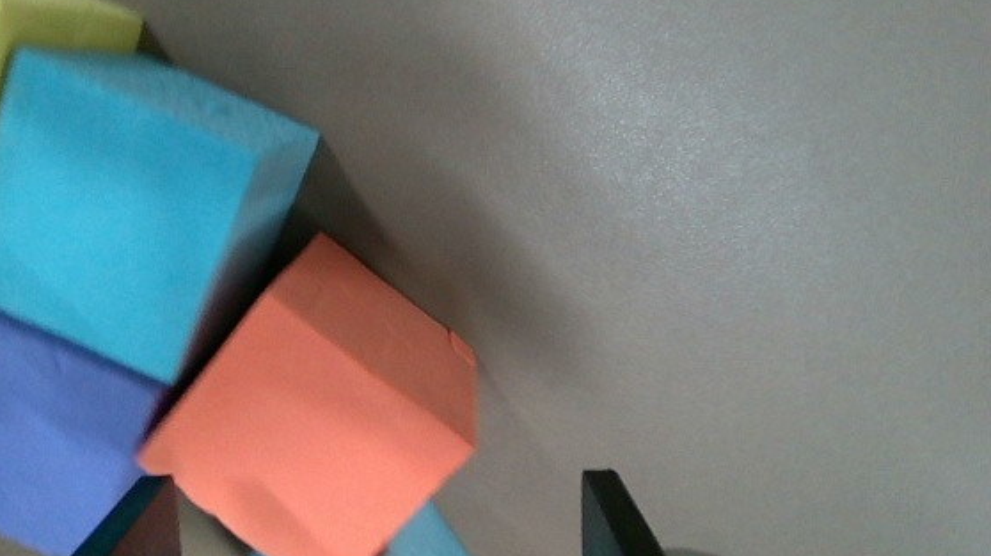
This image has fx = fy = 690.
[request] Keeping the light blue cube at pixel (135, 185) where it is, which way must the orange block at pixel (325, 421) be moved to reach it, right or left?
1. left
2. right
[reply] 1
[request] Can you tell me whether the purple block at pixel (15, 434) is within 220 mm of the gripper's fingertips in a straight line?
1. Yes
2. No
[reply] 1
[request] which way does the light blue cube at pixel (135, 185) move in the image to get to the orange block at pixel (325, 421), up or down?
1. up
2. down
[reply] 2
